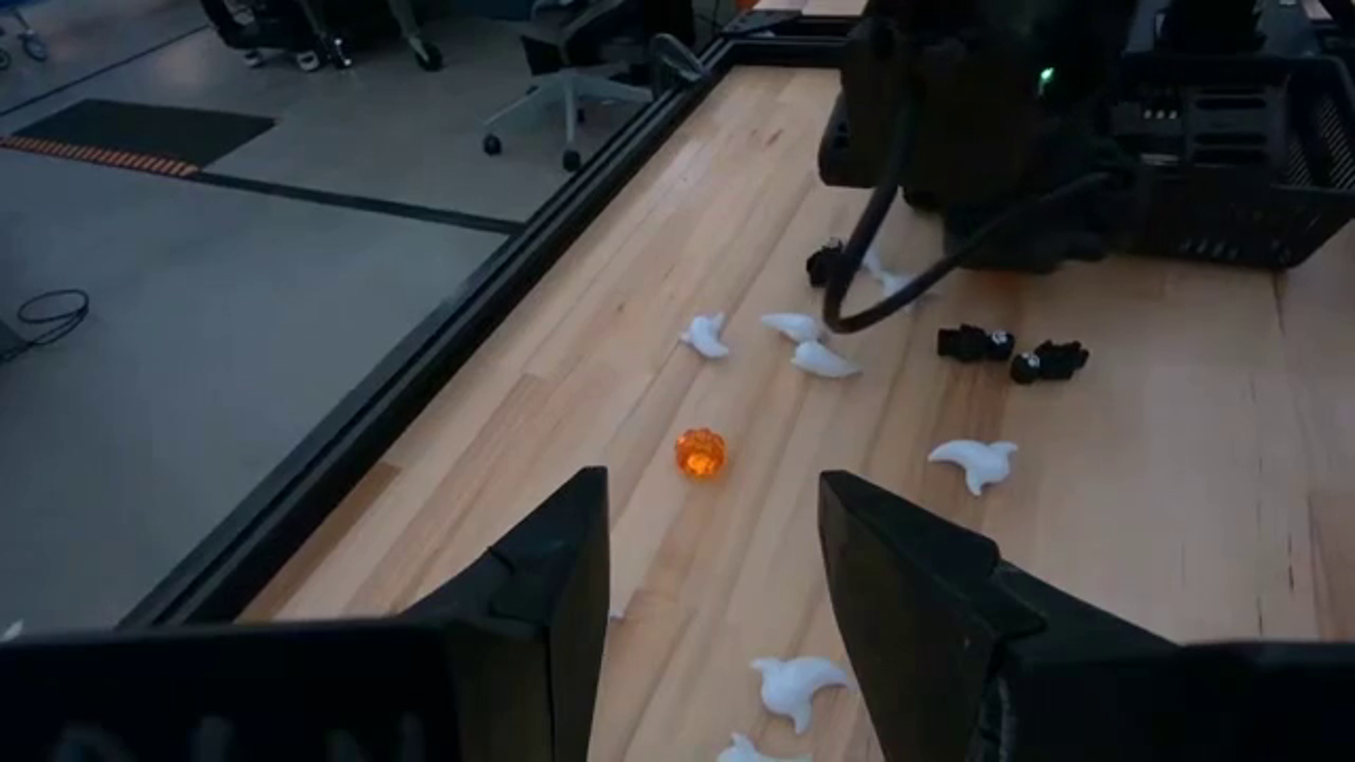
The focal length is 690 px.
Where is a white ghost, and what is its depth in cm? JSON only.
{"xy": [792, 678], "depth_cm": 23.7}
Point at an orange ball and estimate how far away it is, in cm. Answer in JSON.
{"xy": [699, 447], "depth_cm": 30.7}
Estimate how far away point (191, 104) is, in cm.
334.9
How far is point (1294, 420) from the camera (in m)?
0.287
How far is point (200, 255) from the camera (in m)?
2.289
